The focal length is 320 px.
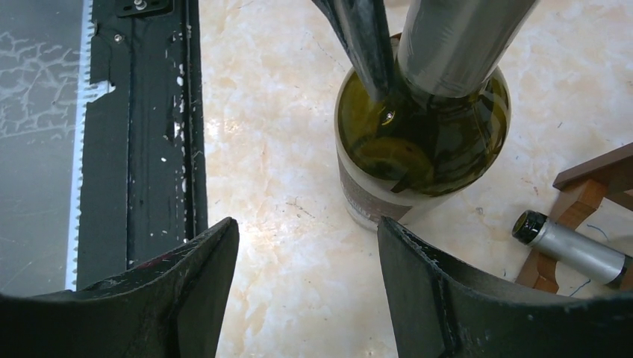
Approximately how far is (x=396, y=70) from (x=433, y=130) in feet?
0.087

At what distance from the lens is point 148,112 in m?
0.362

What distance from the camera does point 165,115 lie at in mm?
360

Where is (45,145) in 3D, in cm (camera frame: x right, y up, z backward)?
(-30.6, 4.1, -36.1)

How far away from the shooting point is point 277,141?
1.117ft

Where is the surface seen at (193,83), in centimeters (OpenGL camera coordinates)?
(-14.1, 11.2, -36.9)

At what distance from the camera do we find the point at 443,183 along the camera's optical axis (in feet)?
0.434

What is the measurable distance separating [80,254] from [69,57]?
0.242m

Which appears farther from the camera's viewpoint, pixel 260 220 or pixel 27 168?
pixel 27 168

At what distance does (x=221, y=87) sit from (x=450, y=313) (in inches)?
13.77

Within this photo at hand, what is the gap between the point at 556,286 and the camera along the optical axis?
0.793ft

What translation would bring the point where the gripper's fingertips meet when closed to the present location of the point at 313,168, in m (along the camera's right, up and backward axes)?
(0.000, 0.034, -0.180)

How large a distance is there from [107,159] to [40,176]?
79 millimetres

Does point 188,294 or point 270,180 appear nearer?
point 188,294

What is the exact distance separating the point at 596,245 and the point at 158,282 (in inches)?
11.94

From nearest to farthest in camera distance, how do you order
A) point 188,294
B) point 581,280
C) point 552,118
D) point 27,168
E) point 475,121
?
point 188,294, point 475,121, point 581,280, point 552,118, point 27,168

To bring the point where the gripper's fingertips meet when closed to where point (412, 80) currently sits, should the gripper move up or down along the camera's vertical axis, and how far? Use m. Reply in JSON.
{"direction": "up", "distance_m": 0.052}

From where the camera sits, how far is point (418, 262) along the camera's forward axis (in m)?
0.095

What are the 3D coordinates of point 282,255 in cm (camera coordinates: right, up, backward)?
(-3.3, -7.1, -31.1)

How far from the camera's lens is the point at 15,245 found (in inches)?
13.20

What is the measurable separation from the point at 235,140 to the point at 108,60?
19.2 centimetres

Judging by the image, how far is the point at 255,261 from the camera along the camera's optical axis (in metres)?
0.312

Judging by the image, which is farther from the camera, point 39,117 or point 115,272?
point 39,117

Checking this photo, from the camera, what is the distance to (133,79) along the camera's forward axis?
373 mm

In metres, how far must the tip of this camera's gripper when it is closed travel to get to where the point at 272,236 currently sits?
0.175

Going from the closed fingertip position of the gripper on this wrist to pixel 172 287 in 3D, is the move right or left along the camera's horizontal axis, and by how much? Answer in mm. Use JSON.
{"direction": "left", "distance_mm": 32}

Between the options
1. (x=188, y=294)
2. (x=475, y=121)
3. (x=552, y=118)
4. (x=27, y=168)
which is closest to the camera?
(x=188, y=294)
